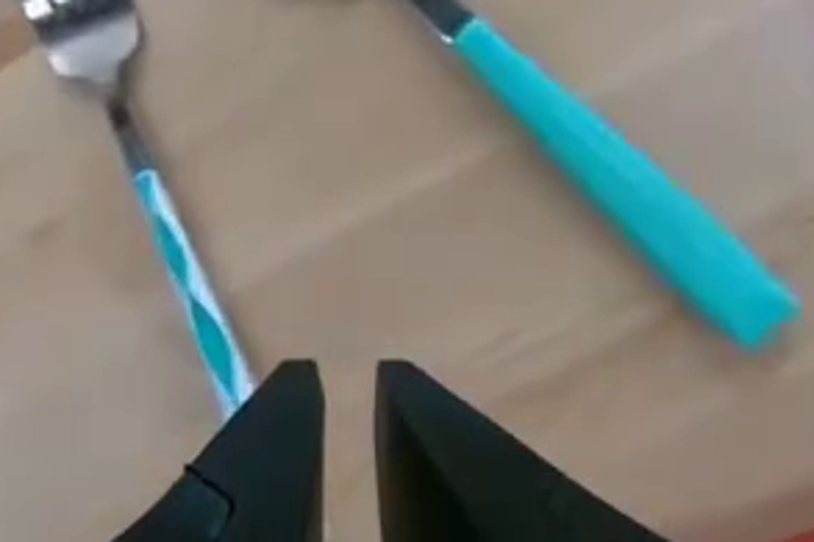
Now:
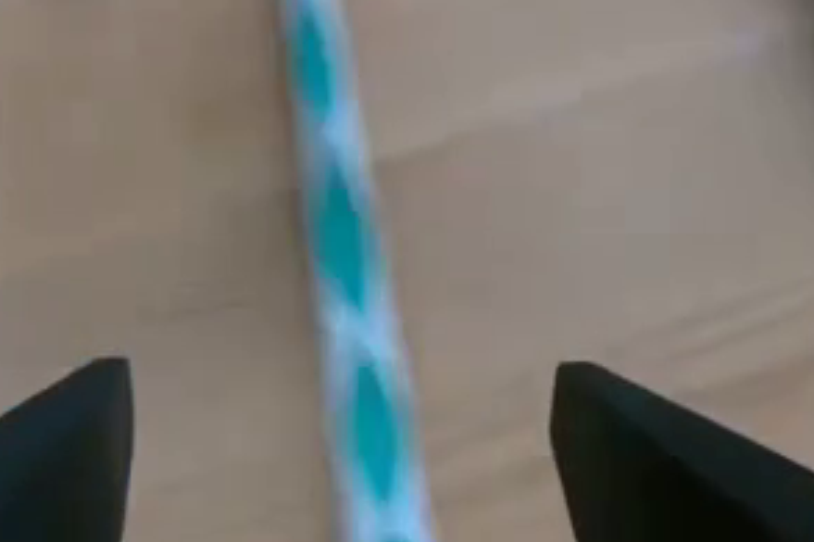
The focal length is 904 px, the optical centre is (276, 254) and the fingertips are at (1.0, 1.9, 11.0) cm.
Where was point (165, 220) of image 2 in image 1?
[114, 352]
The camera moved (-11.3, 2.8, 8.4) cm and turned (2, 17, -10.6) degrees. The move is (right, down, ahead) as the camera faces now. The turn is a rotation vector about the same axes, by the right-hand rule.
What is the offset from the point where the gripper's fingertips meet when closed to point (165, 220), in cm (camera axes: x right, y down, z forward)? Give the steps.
Match in image 1: (114, 352)
Lens distortion: small
Without the rotation = (114, 352) rotated by (-2, -17, 10.6) degrees = (-209, 335)
Parallax in x = -209 - 165 = -374 px
Pixels from centre = -209 - 276 = -485 px
Depth = (focal length * move right - pixels from centre * move ahead) / parallax = (904 * (-11.3) - (-485) * 8.4) / (-374) = (-10215.2 - (-4074)) / (-374) = -6141.2 / (-374) = 16.4 cm
Right of the camera = (x - centre x) * depth / focal length = (165 - 276) * 16.4 / 904 = -2.0 cm
Down from the camera = (y - centre y) * depth / focal length = (220 - 254) * 16.4 / 904 = -0.6 cm
Offset = (right, down, depth) - fingertips = (-2.0, -0.6, 16.4) - (1.0, 1.9, 11.0) = (-3.0, -2.5, 5.4) cm
Would the fingertips close on that exact spot? no
